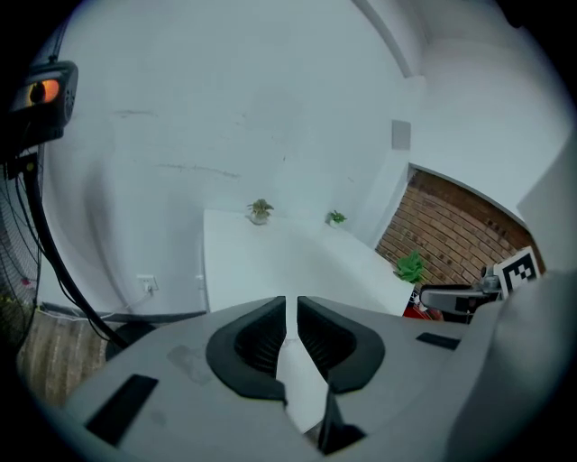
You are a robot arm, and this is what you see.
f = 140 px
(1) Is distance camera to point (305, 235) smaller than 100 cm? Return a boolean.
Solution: true
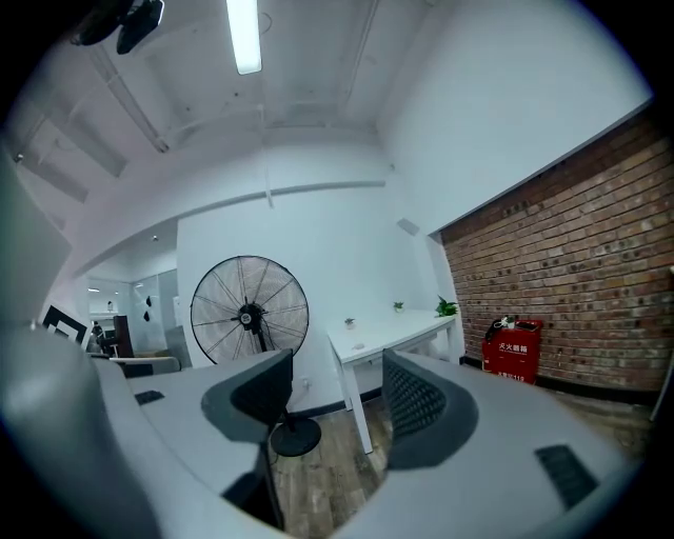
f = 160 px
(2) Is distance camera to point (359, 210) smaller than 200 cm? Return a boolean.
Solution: true
